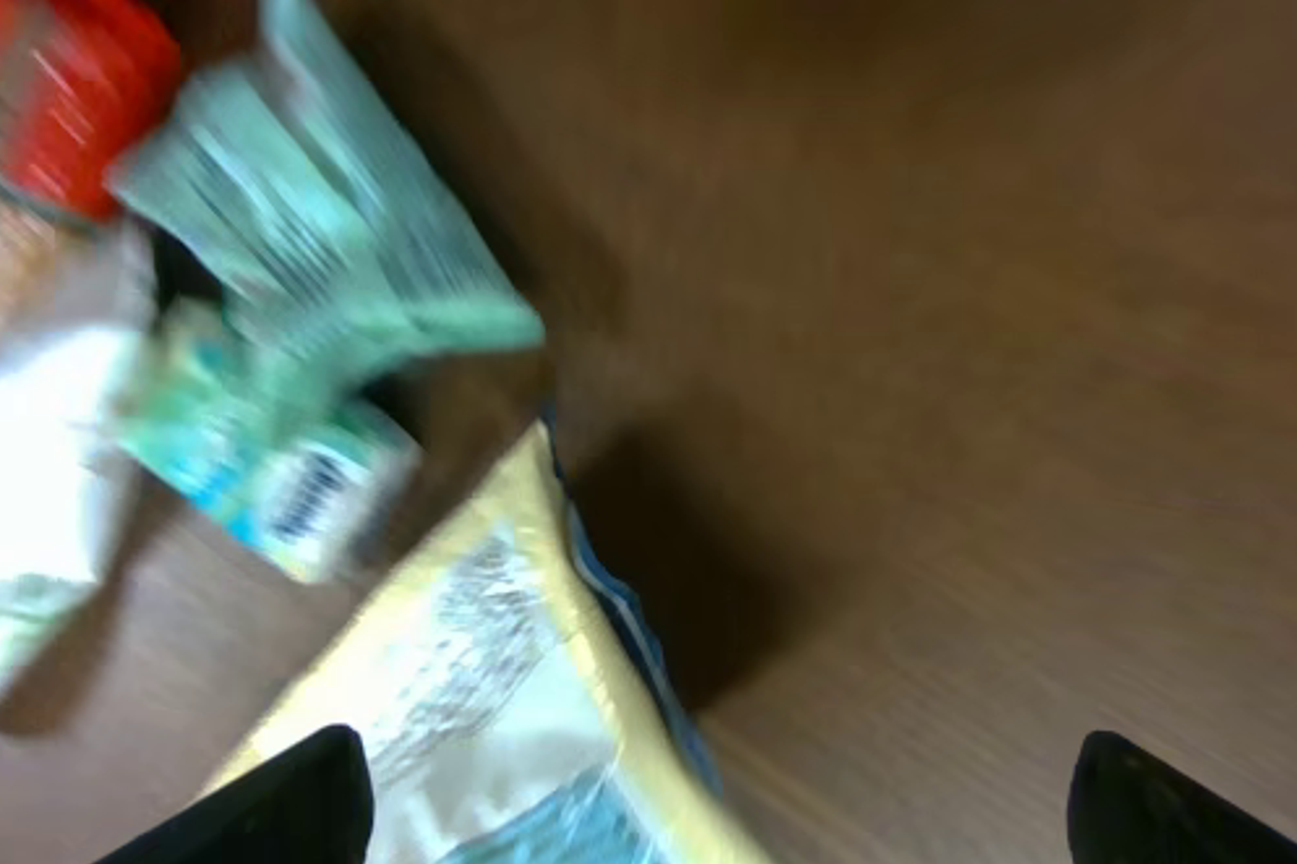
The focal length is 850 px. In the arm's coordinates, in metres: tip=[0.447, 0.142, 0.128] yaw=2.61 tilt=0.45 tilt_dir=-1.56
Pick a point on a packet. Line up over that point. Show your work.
Packet: at (557, 831)
Spot straight below the gripper: (838, 571)
Offset right in the picture ~ -0.058 m
Offset up in the picture ~ -0.055 m
Picture right, in the arm's axes = (cos(yaw), sin(yaw)) = (cos(2.61), sin(2.61)) = (-0.862, 0.507)
Picture up, in the arm's axes = (-sin(yaw), cos(yaw)) = (-0.507, -0.862)
Move = offset right * picture right + offset up * picture up = -0.058 * (-0.862, 0.507) + (-0.055) * (-0.507, -0.862) = (0.078, 0.018) m
Target = tip + move = (0.447, 0.142) + (0.078, 0.018) = (0.525, 0.160) m
Length of the move = sqrt(0.078**2 + 0.018**2) = 0.080 m
Lined up before the move (within 0.02 m)? 0.080 >= 0.02, so no
